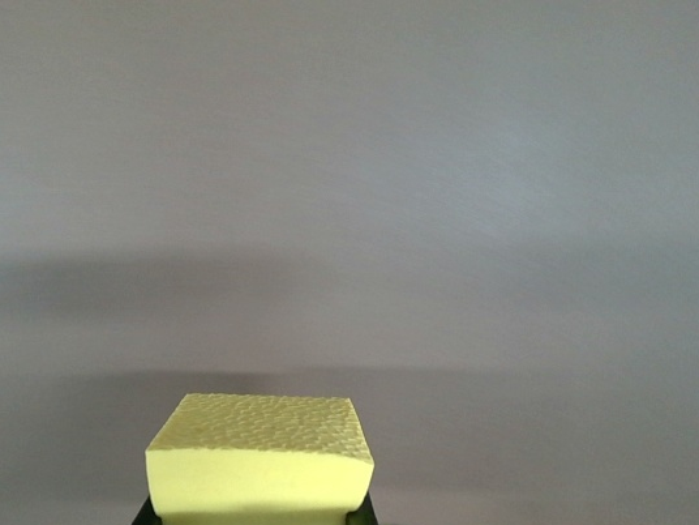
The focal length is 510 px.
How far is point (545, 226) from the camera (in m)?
0.241
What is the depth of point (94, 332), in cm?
24.4
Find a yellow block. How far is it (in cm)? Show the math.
Location: (257, 477)
Endpoints: (155, 510), (352, 510)
Apparent span = 352 - 155 = 197 px
True span ≈ 5.1 cm
Distance = focal length * true span / apparent span = 510 * 5.1 / 197 = 13.2 cm
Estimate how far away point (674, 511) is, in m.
0.268
